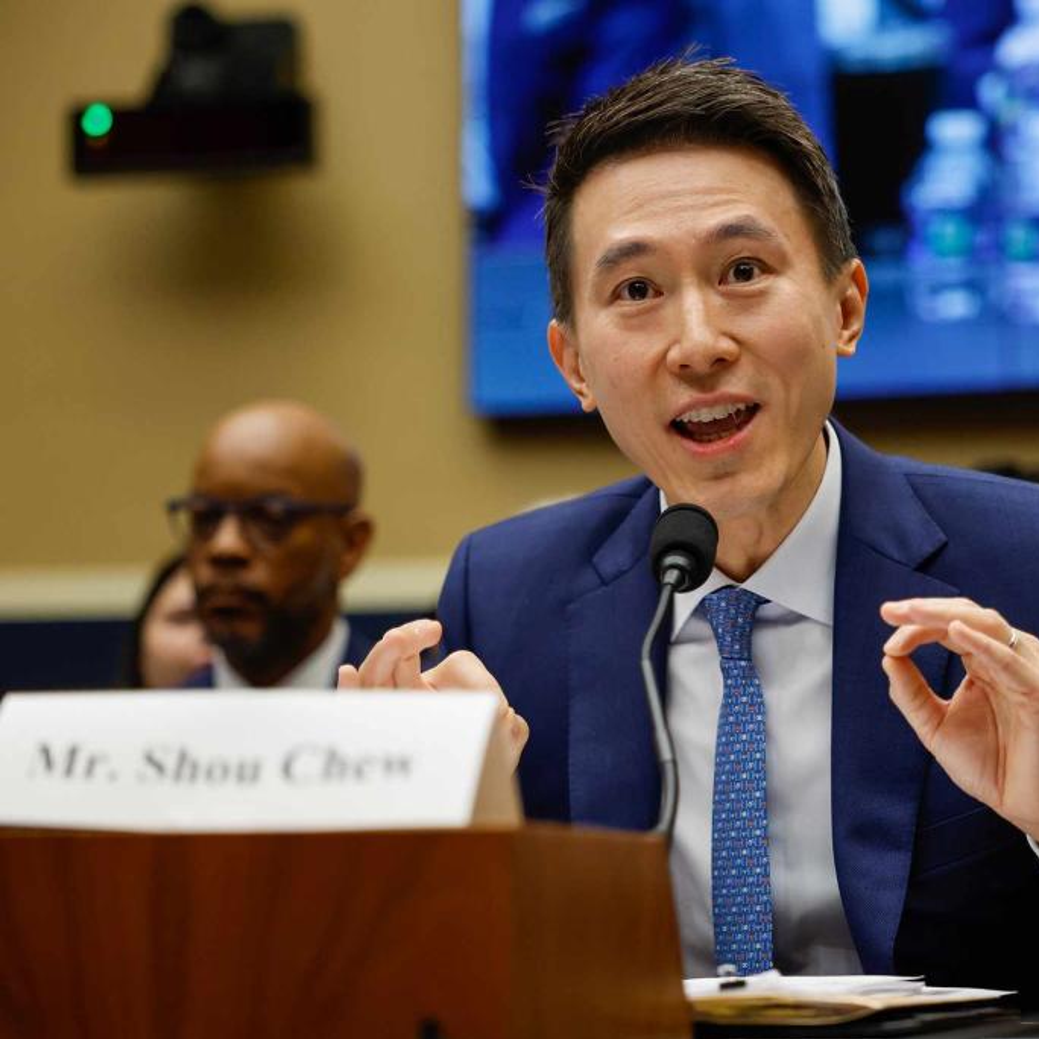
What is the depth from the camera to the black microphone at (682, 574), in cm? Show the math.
Edges: (705, 512), (656, 832)
Actual span across the view: about 23.1 cm
Apparent span = sqrt((705 - 656)^2 + (832 - 512)^2) = 324 px
Focal length: about 3820 px
Depth = focal length * actual span / apparent span = 3820 * 23.1 / 324 = 272.4 cm
